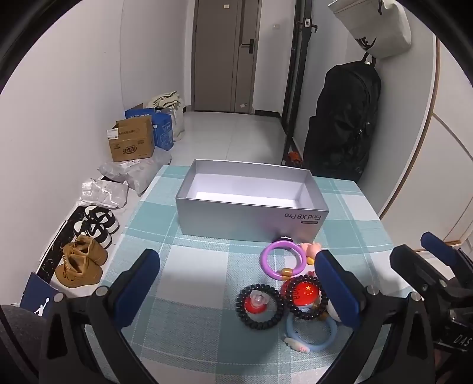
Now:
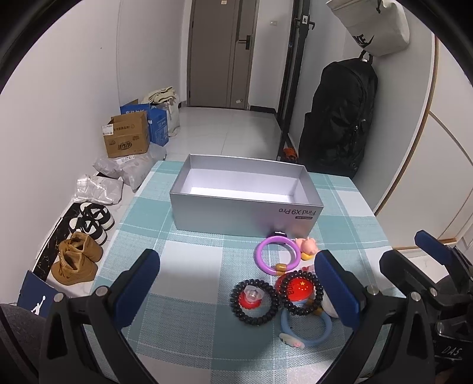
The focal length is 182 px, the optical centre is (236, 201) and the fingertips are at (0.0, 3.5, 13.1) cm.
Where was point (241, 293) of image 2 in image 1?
[246, 298]
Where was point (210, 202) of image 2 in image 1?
[216, 207]
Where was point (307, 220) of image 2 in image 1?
[312, 224]
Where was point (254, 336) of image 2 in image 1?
[259, 341]
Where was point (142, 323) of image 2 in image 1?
[147, 328]
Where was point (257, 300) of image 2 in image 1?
[263, 304]
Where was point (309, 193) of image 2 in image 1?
[314, 198]
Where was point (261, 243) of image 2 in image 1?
[267, 248]
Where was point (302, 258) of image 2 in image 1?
[308, 262]
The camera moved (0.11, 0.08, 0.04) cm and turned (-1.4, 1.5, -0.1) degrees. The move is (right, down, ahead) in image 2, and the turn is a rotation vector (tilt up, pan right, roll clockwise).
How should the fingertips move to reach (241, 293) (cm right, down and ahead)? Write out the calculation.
Match in image 1: (246, 298)
Lens distortion: too large to triangulate
Estimated depth ~ 17.3 cm
Right of the camera ~ 0.5 cm
Down from the camera ~ 9.7 cm
Offset = (right, down, depth) - fingertips = (0.5, 9.7, 17.3) - (0.0, 3.5, 13.1) = (0.5, 6.2, 4.2) cm
If I closed now, would that point be between the fingertips? no
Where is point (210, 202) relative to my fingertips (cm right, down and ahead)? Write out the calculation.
Match in image 1: (216, 207)
Lens distortion: small
Without the rotation = (216, 207) rotated by (1.4, -1.5, 0.1) degrees = (211, 203)
Disparity in x = 211 - 210 = 1 px, too small to triangulate
Estimated depth ~ 20.2 cm
Right of the camera = (x - centre x) * depth / focal length = (210 - 236) * 20.2 / 182 = -2.9 cm
Down from the camera = (y - centre y) * depth / focal length = (202 - 201) * 20.2 / 182 = 0.1 cm
Offset = (right, down, depth) - fingertips = (-2.9, 0.1, 20.2) - (0.0, 3.5, 13.1) = (-2.9, -3.4, 7.1) cm
If I closed now, would that point be between the fingertips? no
